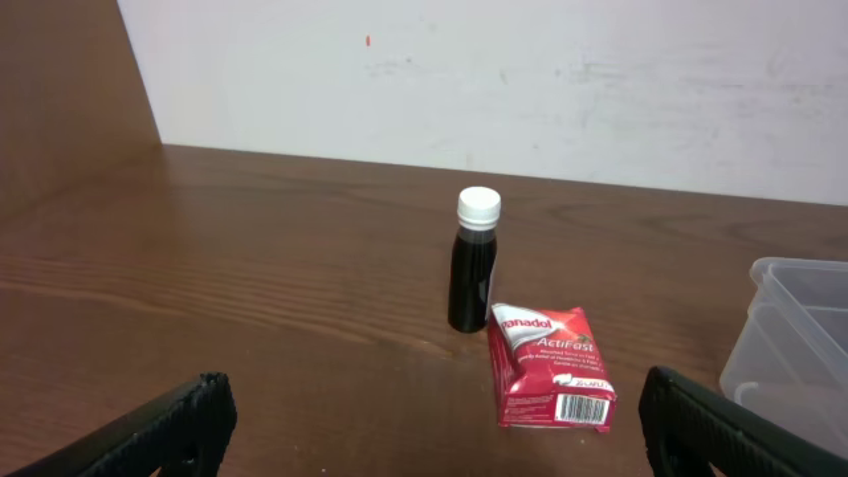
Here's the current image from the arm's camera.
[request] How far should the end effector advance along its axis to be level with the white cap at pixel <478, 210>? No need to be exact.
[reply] 205 mm
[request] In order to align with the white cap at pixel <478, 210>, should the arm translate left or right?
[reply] right
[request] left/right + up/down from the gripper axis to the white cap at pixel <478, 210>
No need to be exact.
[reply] right by 36 mm, down by 40 mm
